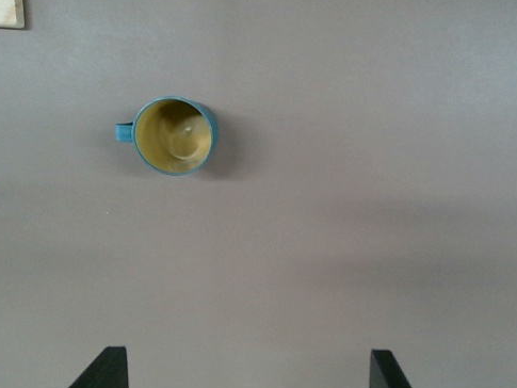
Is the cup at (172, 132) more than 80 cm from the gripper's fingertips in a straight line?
no
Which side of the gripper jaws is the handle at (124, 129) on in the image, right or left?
left
